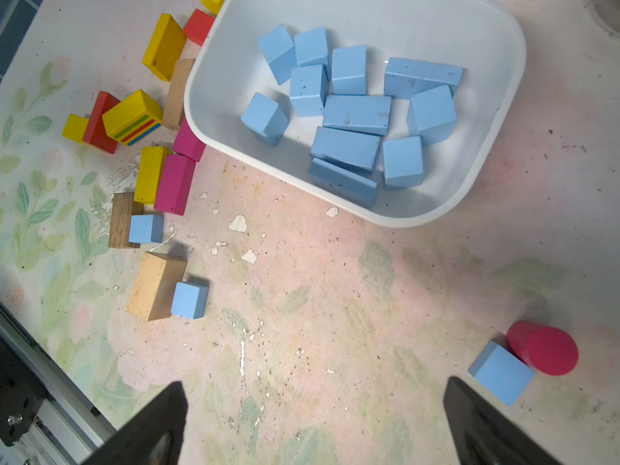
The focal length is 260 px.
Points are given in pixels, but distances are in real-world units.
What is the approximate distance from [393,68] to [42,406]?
0.517 m

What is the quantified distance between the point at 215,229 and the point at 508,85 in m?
0.272

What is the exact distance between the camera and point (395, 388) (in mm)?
219

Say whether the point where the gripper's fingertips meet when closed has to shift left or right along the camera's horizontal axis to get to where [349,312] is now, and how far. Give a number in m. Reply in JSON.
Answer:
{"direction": "right", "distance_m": 0.036}

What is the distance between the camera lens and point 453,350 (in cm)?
21.4

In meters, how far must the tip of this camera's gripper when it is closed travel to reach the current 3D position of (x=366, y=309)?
0.150

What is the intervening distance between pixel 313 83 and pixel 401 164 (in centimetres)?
10.9

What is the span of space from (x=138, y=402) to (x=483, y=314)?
1.146 ft

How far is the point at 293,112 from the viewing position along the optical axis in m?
0.281

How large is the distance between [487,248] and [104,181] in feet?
1.425

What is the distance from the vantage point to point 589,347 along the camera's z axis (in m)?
0.193

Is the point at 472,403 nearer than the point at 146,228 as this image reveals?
Yes

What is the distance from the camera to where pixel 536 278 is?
20.8 centimetres

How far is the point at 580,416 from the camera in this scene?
188mm

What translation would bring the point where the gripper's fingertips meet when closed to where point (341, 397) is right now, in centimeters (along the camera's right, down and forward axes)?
(2.8, 8.3, 13.4)

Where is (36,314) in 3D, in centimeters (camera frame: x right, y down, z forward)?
(-35.0, 9.8, 32.9)

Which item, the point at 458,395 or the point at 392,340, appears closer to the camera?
the point at 458,395

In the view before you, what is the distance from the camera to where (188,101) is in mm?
235

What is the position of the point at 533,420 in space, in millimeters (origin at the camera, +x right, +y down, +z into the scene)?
(169, 133, 194)

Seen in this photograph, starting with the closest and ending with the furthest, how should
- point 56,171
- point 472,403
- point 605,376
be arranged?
point 472,403 < point 605,376 < point 56,171

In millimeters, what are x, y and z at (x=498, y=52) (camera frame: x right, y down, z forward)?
(134, -119, 190)

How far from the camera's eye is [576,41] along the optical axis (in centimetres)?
22.8

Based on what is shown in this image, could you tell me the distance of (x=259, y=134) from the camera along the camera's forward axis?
26.0 cm

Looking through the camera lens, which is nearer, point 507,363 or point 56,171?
point 507,363

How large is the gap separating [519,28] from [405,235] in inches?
5.89

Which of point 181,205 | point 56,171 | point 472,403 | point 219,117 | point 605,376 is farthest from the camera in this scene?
point 56,171

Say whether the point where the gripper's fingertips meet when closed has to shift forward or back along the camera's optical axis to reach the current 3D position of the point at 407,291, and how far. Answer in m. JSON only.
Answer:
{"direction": "forward", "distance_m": 0.135}
